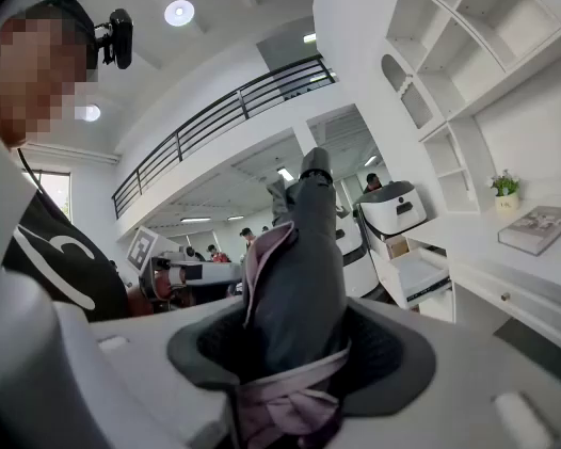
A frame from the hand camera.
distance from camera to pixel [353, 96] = 176.5cm
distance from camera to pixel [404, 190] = 114.0cm
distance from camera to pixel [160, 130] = 297.9cm
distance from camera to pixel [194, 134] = 279.6cm
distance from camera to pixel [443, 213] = 102.1cm
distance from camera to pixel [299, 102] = 203.9cm
